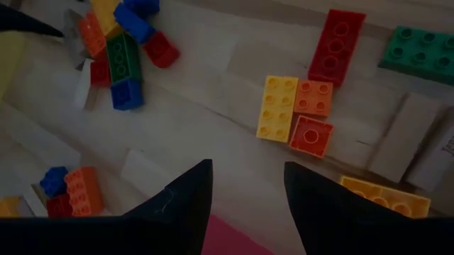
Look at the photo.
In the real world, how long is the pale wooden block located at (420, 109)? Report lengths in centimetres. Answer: 7.5
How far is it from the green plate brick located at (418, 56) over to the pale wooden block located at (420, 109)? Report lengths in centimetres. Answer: 4.5
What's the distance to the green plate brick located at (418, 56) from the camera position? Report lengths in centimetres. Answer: 19.2
